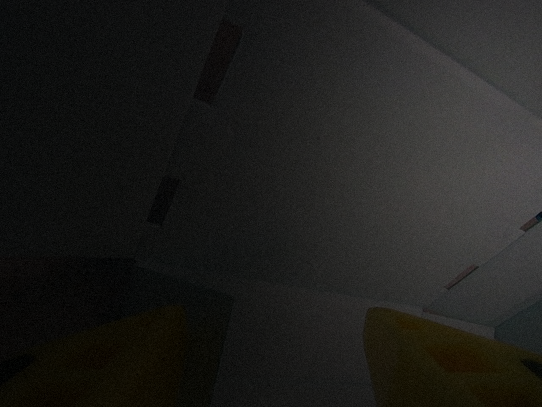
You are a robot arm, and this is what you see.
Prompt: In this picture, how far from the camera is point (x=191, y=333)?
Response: 9.1 centimetres

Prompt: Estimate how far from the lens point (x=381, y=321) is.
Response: 8.1 centimetres

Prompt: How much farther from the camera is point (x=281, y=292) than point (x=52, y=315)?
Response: 3.2 centimetres

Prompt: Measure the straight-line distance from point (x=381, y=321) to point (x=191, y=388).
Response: 5.2 centimetres

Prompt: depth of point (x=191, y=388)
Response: 8.5 centimetres

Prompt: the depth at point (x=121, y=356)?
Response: 6.5 centimetres

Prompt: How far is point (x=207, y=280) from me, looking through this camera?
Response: 13.5 centimetres

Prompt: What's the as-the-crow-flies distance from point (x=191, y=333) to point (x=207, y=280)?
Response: 4.4 centimetres

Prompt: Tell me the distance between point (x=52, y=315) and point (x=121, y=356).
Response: 7.5 centimetres

